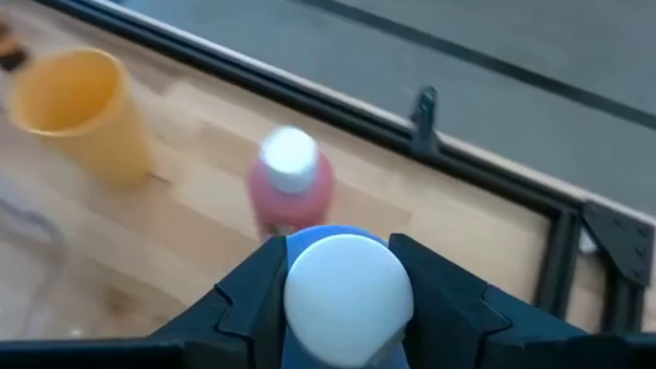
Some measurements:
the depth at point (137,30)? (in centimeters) 43.4
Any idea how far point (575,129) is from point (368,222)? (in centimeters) 146.8
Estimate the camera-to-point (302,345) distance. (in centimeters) 8.0
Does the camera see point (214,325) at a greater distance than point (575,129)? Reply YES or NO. NO.
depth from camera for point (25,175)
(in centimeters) 36.4
